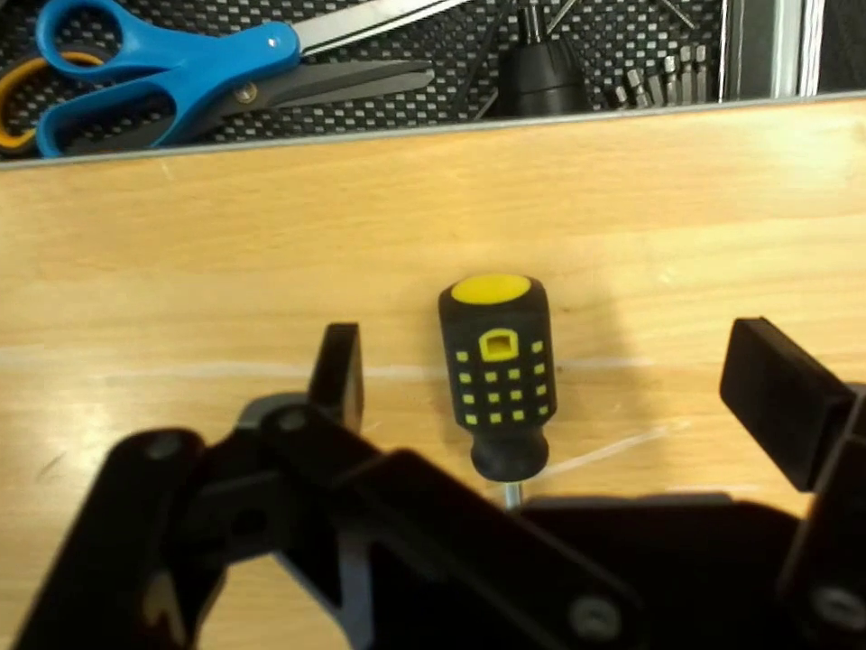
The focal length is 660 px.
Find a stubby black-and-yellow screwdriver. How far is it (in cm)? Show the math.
Pixel: (494, 305)
Edges: (452, 396), (555, 385)
Size in the image = sqrt((555 - 452)**2 + (396 - 385)**2) = 104 px
True size ~ 3.8 cm
Depth = focal length * true size / size in the image = 660 * 3.8 / 104 = 24.1 cm
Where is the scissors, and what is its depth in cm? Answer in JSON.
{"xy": [181, 66], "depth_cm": 33.6}
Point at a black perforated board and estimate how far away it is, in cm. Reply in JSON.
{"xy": [622, 32], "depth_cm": 34.5}
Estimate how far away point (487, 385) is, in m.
0.242
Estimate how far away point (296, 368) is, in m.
0.274
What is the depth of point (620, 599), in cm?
6.9
